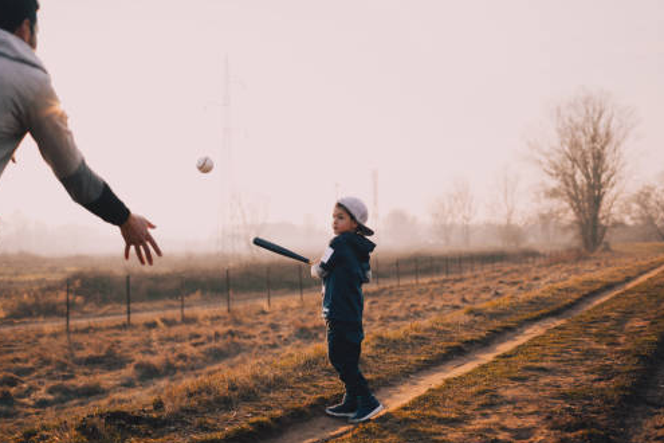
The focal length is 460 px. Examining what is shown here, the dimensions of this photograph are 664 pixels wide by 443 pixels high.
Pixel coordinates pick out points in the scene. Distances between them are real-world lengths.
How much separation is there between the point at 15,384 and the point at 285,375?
811 cm

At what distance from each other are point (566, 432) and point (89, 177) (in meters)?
4.31

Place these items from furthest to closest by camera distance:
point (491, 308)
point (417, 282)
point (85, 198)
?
point (417, 282) → point (491, 308) → point (85, 198)

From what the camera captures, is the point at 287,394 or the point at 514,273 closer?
the point at 287,394

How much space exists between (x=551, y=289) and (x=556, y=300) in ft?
9.42

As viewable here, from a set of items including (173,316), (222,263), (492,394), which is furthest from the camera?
(222,263)

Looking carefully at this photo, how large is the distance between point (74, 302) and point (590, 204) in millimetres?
50925

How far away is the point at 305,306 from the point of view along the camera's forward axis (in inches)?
856

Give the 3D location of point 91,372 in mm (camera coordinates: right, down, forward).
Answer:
(-6236, 3938, 12134)

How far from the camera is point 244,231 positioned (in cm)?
5743

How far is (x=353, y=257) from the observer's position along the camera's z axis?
4.69 metres

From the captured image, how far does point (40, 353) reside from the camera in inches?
529

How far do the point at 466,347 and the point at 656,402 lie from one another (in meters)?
3.84

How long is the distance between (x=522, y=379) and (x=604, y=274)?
20.1 m

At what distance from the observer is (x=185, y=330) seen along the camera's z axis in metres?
16.8

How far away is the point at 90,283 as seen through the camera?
2781cm

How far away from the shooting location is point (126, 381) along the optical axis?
11.1 meters

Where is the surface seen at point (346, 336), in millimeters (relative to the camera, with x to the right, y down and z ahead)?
(153, 1159, 4610)

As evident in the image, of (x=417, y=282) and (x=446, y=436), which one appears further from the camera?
(x=417, y=282)

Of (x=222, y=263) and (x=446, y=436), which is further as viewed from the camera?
(x=222, y=263)

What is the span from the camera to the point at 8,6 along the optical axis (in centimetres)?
207

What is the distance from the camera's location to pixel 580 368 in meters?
6.27

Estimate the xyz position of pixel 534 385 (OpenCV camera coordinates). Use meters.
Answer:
(2.52, 2.04, 5.57)
